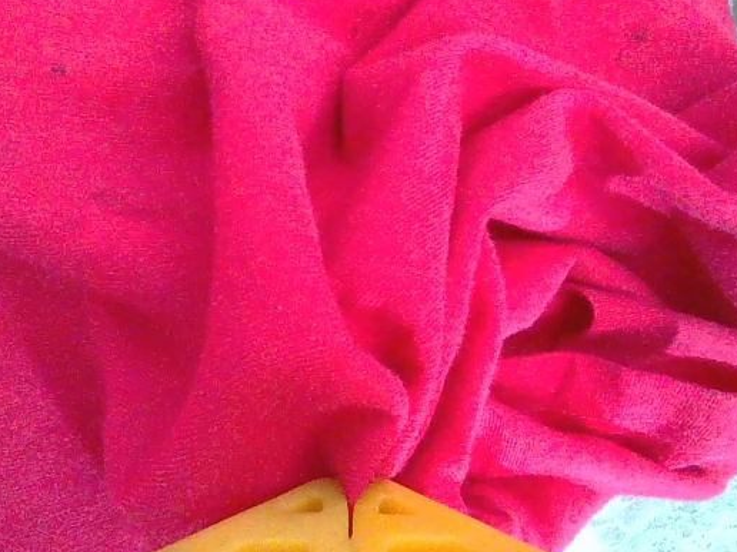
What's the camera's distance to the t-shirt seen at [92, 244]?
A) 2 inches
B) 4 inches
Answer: B
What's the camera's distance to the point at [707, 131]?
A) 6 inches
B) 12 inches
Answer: A
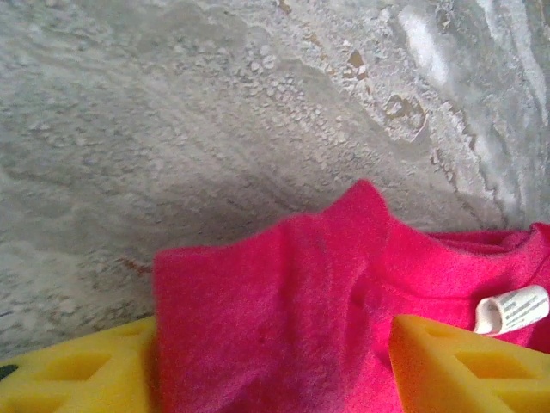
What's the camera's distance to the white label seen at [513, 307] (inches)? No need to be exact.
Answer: 5 inches
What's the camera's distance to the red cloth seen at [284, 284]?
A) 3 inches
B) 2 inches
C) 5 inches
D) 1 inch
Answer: A
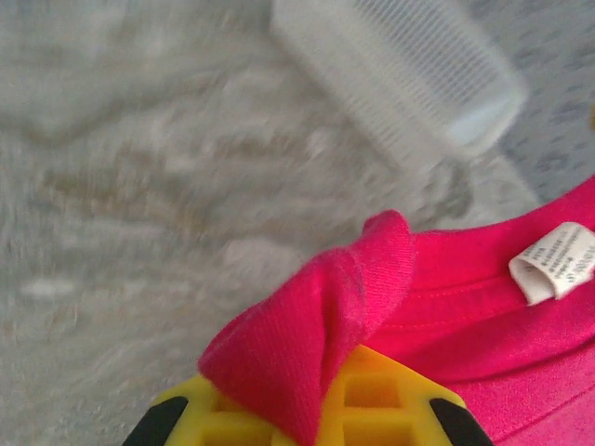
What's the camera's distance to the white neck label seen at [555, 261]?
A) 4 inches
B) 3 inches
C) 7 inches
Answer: A
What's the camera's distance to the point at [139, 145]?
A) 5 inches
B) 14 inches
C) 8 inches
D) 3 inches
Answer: B
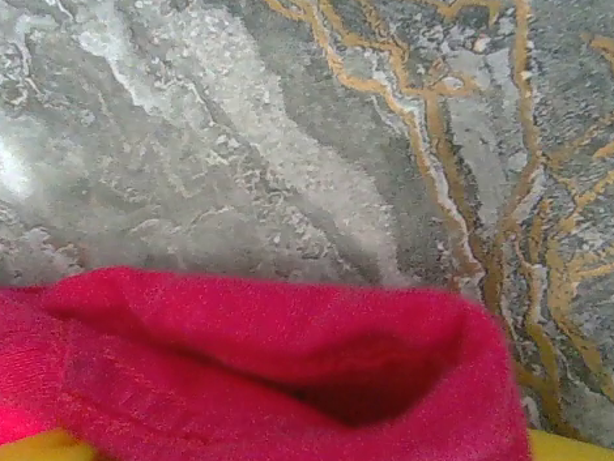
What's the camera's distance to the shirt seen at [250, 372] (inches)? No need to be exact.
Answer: 3 inches
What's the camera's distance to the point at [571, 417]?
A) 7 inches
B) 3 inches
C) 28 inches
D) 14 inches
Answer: B
